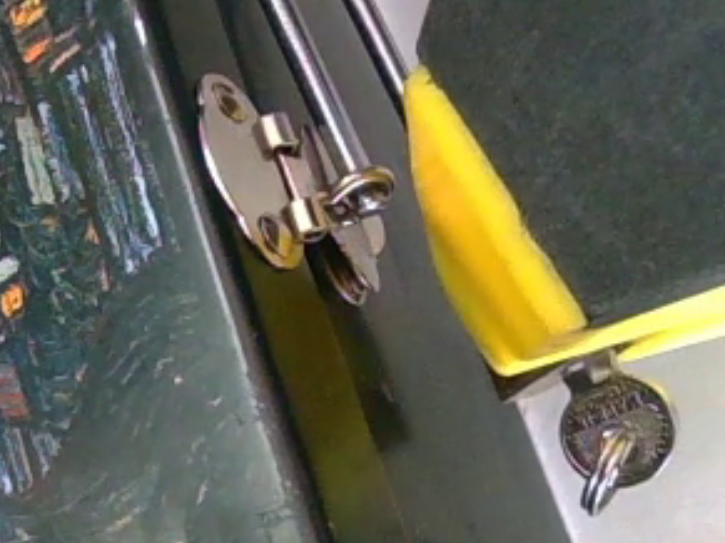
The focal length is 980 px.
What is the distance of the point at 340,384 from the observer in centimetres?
10.3

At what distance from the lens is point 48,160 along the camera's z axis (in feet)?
0.35

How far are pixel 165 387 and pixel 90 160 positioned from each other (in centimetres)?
2.6

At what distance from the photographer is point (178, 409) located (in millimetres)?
96

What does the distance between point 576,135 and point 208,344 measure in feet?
0.13

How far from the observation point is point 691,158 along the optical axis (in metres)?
0.07

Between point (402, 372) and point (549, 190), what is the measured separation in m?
0.04

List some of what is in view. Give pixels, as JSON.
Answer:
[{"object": "key", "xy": [619, 429]}]

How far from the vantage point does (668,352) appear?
15.6cm

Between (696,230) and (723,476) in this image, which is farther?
(723,476)

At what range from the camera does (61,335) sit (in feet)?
0.34

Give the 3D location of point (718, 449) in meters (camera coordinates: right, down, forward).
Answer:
(0.055, 0.028, 0.151)

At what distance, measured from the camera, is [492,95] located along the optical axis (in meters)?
0.09

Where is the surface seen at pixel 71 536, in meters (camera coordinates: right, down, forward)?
(-0.031, 0.028, 0.102)

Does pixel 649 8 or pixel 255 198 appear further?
pixel 255 198

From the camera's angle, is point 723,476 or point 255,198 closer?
point 255,198

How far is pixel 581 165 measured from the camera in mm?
84

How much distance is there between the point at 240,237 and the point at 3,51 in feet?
0.12
